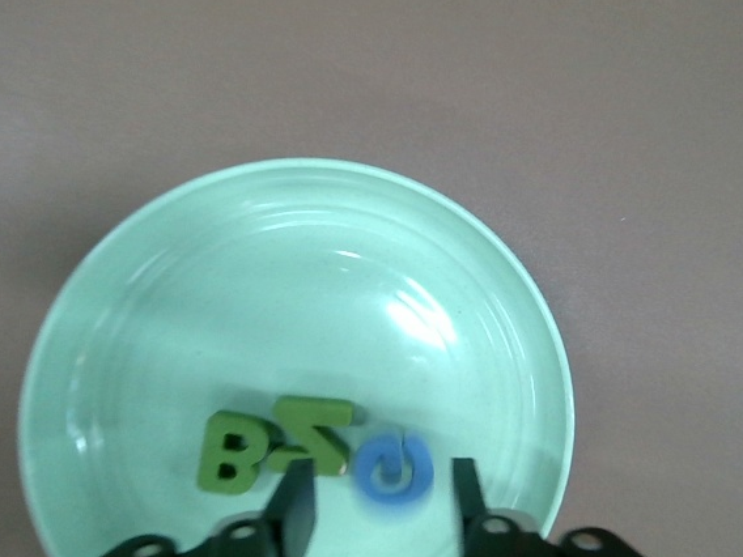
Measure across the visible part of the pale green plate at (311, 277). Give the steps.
Physical size ≈ 19.3 cm
Opposite edges: (37, 342), (574, 426)
Size in the image = √((574 − 37)² + (426 − 342)²) = 544 px
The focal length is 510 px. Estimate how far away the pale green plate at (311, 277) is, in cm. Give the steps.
Distance = focal length × physical size ÷ size in the image = 510 × 19.3 ÷ 544 = 18.1 cm
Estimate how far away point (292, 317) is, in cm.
19.6
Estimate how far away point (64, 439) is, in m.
0.180
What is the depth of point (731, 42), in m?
0.216
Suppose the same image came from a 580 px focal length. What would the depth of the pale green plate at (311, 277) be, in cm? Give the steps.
Distance = focal length × physical size ÷ size in the image = 580 × 19.3 ÷ 544 = 20.6 cm
